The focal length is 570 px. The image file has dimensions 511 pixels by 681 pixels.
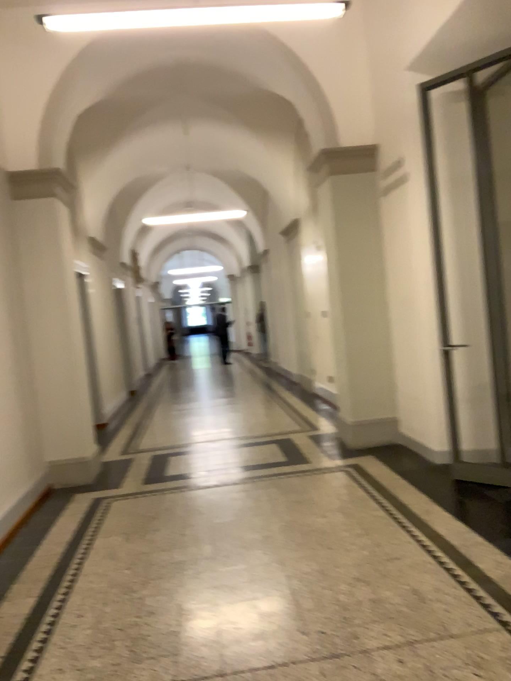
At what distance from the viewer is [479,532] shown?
11.5ft

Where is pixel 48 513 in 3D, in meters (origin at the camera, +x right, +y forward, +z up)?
(-1.68, 4.63, -1.41)

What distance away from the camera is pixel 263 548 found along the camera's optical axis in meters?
3.59

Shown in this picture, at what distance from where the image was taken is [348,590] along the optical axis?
2.93 meters

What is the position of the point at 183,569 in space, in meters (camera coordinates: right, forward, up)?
(-0.43, 3.39, -1.36)

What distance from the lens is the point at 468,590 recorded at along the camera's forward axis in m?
2.83

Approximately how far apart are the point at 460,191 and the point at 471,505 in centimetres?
247

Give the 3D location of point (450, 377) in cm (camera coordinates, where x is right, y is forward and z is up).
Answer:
(156, 464, -32)

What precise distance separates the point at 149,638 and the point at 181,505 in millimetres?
1932

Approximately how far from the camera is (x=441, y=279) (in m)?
4.53

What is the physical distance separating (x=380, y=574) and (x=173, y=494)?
2.28 meters

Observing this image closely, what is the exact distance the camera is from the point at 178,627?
9.00ft

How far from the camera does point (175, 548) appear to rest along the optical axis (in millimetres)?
3727

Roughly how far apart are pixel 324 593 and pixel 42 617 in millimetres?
1466

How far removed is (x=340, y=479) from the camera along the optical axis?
4883 millimetres

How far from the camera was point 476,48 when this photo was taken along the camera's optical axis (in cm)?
403
